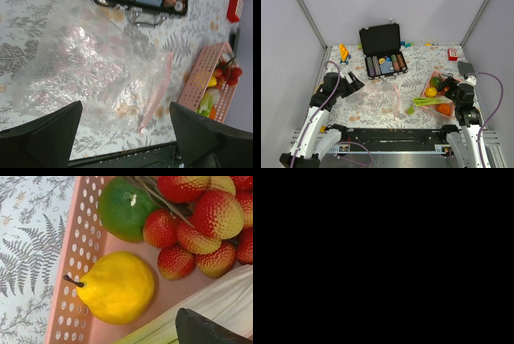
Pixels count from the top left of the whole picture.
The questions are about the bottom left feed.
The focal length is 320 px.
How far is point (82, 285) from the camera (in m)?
0.286
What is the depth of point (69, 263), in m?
0.318
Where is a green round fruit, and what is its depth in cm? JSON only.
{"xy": [125, 208], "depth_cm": 32.4}
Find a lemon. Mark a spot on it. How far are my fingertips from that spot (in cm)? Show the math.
Where the fingertips would meet: at (86, 316), depth ≈ 14.9 cm
Lemon: at (119, 286), depth ≈ 29.8 cm
Forward = object depth - fingertip depth = 29.8 - 14.9 = 14.9 cm
Right of the fingertips ≈ 2.9 cm
Down from the fingertips ≈ -1.0 cm
Straight-line distance = √(forward² + right² + down²) = √(14.9² + 2.9² + (-1.0)²) = 15.2 cm
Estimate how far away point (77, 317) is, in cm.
34.0
